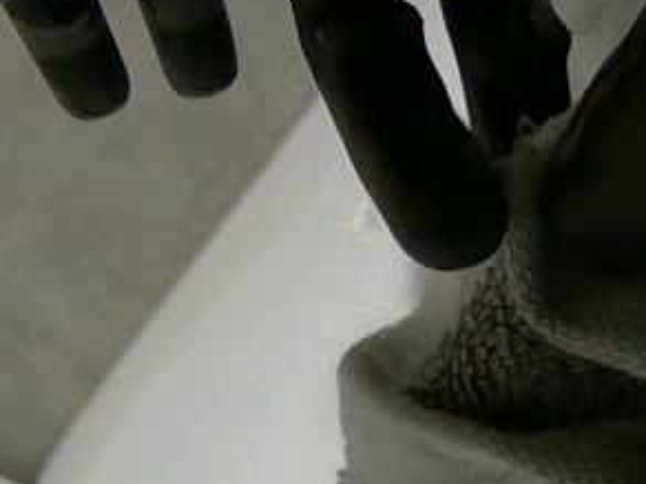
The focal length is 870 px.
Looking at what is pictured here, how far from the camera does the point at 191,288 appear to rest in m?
0.68

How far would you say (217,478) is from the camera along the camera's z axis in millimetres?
410

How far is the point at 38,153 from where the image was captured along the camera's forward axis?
69.0 centimetres

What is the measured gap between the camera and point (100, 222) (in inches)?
27.98

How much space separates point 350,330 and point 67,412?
0.42 meters

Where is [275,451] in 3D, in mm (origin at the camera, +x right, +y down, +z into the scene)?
(-20, 91, 377)

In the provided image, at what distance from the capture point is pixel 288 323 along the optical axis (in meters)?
0.46

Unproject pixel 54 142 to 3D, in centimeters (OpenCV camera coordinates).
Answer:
(-19.4, -7.1, 69.0)

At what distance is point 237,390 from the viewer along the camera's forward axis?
45.9cm

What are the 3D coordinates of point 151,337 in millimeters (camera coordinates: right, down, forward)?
(-129, 74, 688)

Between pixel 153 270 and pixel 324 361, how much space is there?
364mm

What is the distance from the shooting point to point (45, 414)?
0.73m

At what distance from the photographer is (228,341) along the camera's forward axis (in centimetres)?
52.1

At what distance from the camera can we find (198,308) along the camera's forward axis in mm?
626
